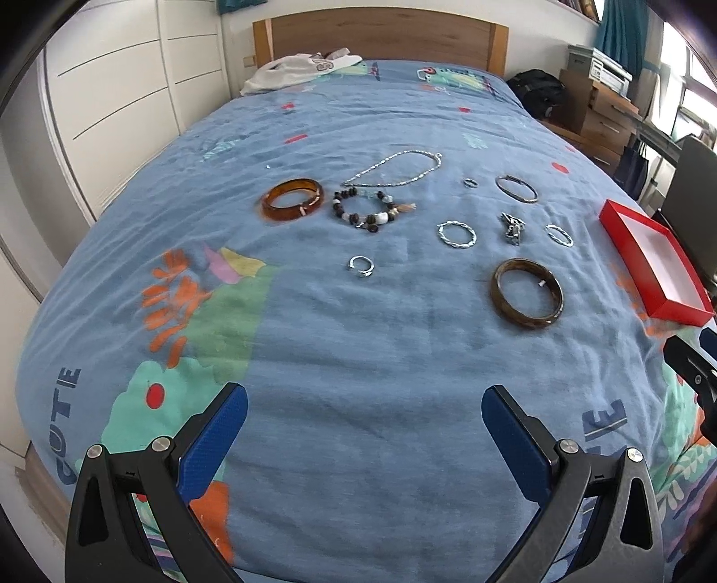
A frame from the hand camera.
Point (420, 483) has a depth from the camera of 14.3 cm.
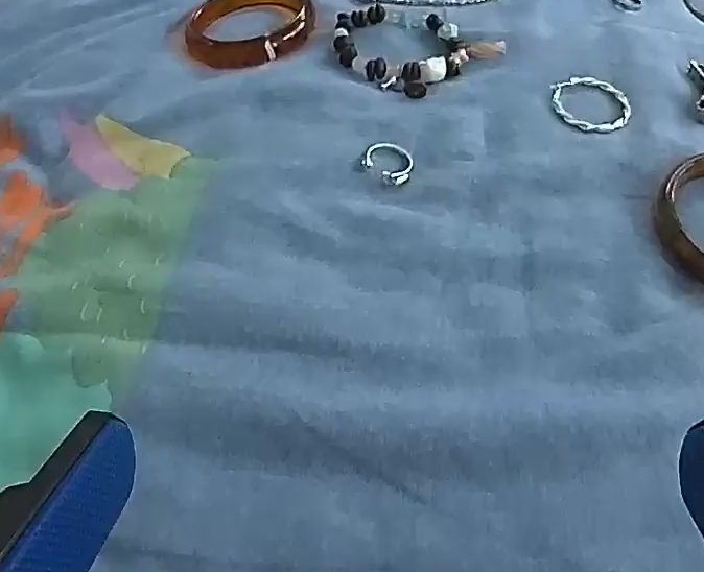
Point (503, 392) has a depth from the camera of 21.0 cm.
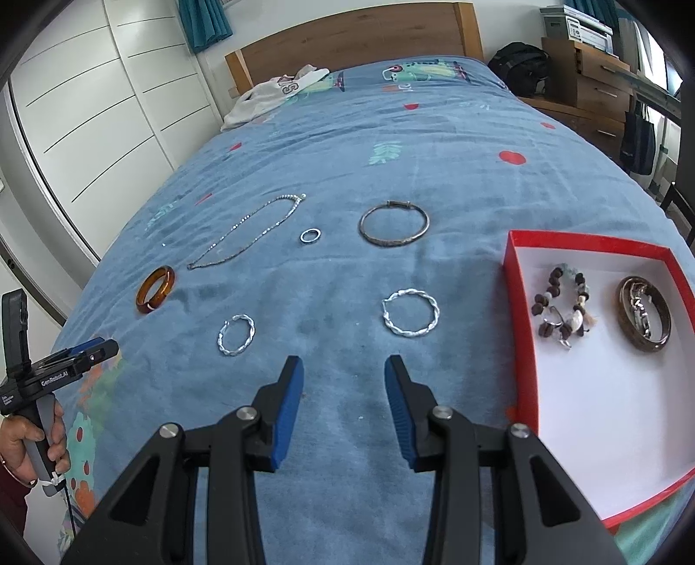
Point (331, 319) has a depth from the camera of 19.9 cm.
